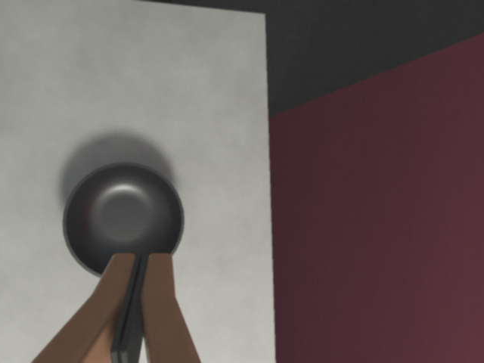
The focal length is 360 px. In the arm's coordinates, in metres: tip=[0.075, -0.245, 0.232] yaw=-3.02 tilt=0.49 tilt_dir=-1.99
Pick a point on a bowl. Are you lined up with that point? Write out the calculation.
Bowl: pixel (122, 215)
Where the gripper would land: (113, 212)
Gap right in the picture ≈ 0.009 m
Gap up in the picture ≈ -0.004 m
Picture right, in the arm's axes = (cos(yaw), sin(yaw)) = (cos(-3.02), sin(-3.02)) = (-0.993, -0.121)
Picture up, in the arm's axes = (-sin(yaw), cos(yaw)) = (0.121, -0.993)
Move = gap right · picture right + gap up · picture up = 0.009 · (-0.993, -0.121) + (-0.004) · (0.121, -0.993) = (-0.009, 0.003) m
Goal = tip + move = (0.075, -0.245) + (-0.009, 0.003) = (0.066, -0.242) m
Length of the move = √((-0.009)² + 0.003²) = 0.009 m
Lined up (within 0.02 m)? 0.009 < 0.02, so yes
